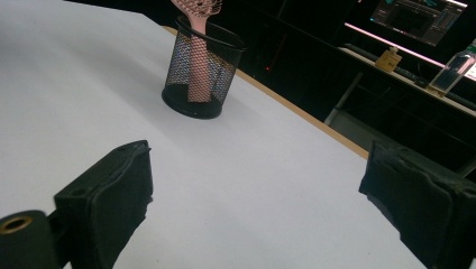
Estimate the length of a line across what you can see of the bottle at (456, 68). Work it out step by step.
True span ≈ 7.7 cm
Opposite edges: (449, 61), (463, 74)
Apparent span = √((463 - 449)² + (74 - 61)²) = 19 px
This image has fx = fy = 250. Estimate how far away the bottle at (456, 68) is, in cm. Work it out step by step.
Distance = focal length · true span / apparent span = 250 · 7.7 / 19 = 101.3 cm
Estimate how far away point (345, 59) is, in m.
1.038
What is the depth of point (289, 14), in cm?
178.2
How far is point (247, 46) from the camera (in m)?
0.288
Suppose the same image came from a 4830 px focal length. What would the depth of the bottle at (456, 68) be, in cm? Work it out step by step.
Distance = focal length · true span / apparent span = 4830 · 7.7 / 19 = 1957.4 cm
